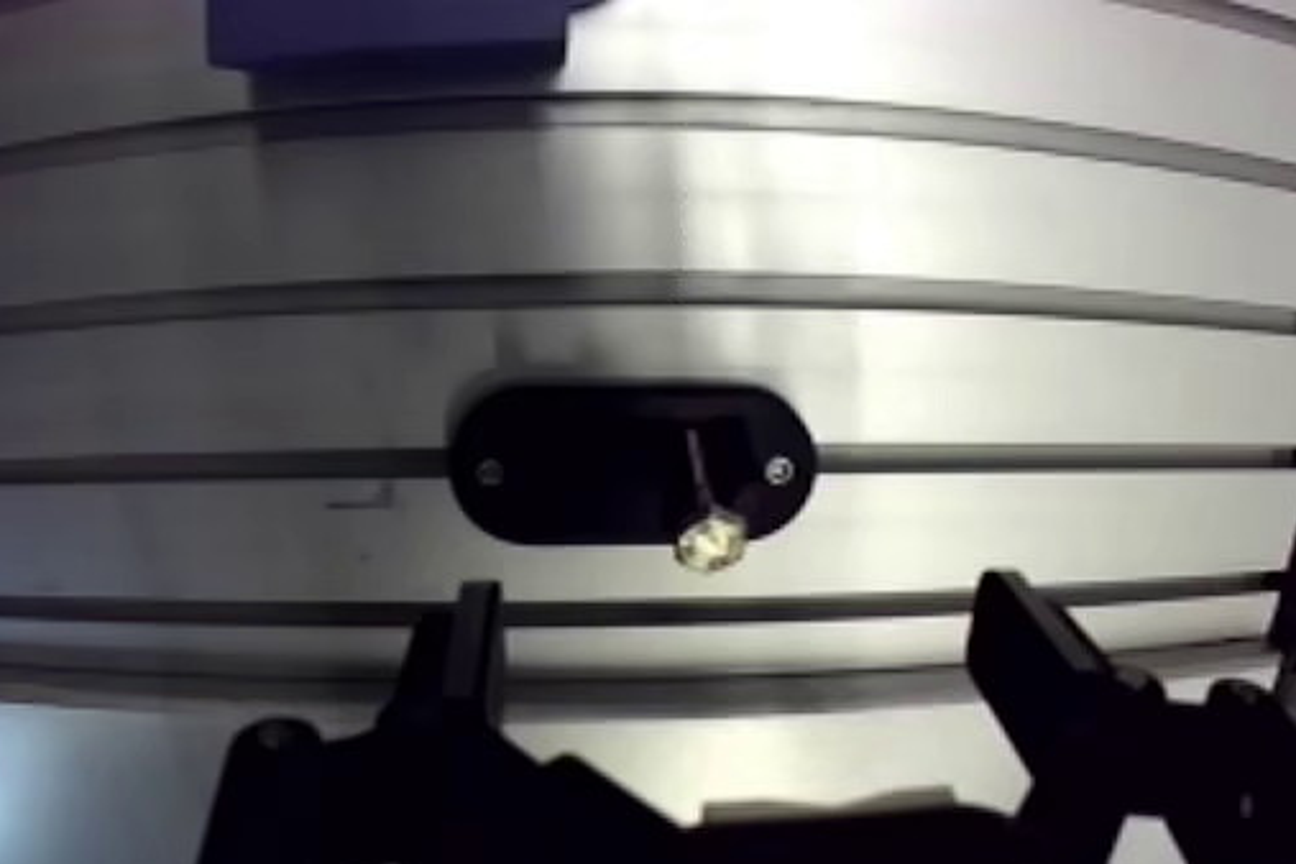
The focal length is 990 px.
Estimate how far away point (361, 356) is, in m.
0.27
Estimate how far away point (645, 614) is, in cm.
30.6
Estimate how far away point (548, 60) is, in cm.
23.7
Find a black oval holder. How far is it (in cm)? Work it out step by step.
Location: (573, 458)
Opposite edges: (448, 463), (816, 463)
Size in the image = 816 - 448 = 368 px
Actual size ≈ 10.4 cm
Distance = focal length × actual size / size in the image = 990 × 10.4 / 368 = 28.0 cm
